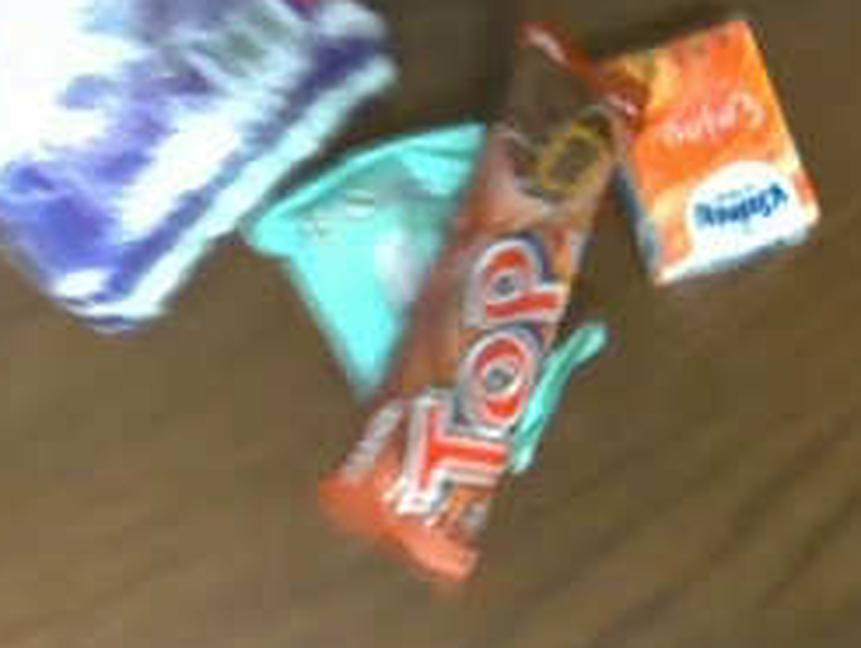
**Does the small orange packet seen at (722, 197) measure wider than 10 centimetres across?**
No

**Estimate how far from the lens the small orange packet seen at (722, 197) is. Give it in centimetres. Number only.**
36.0

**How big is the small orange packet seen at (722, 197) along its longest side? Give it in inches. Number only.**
3.0

